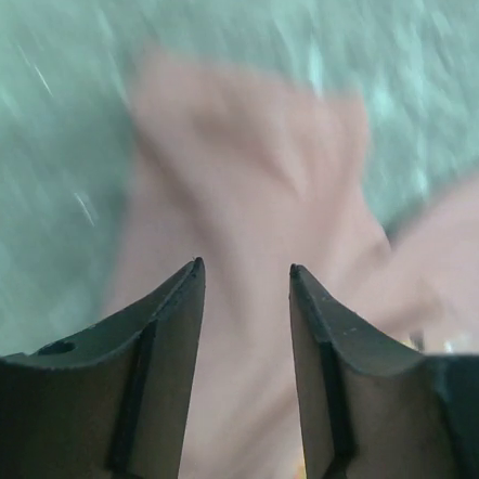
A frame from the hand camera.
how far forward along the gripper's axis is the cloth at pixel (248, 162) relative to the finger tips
10.7 centimetres
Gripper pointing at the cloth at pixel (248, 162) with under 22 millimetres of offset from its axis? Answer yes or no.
No
